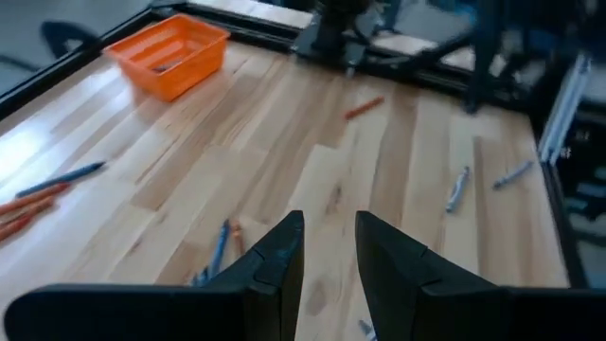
In the gripper's forward direction, the gap from the tips to the blue crayon at column 85, row 170 measures 10 inches.
Laterally, the blue crayon at column 85, row 170 lies away from the gripper tips by 11 inches left.
The grey crayon at column 526, row 166 sits 18 inches from the gripper's fingertips.
